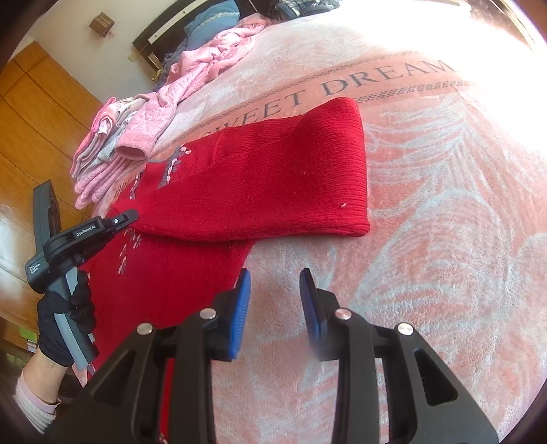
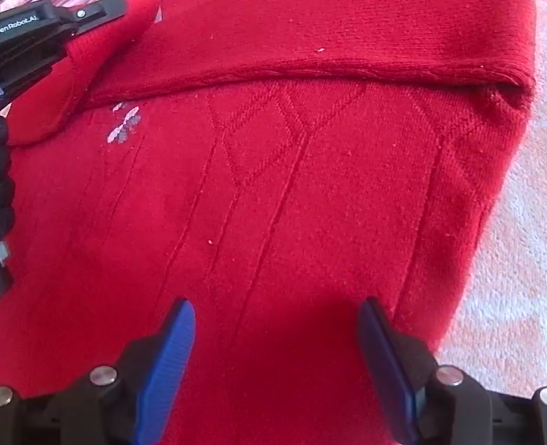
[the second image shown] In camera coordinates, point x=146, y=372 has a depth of 3.2 inches.
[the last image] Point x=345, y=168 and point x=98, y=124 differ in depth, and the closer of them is point x=345, y=168.
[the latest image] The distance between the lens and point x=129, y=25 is 8.8 inches.
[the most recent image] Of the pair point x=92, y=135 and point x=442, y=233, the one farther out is point x=92, y=135.
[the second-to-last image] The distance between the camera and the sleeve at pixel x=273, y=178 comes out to 6.8 inches.
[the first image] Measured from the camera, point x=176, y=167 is 11.3 inches away.
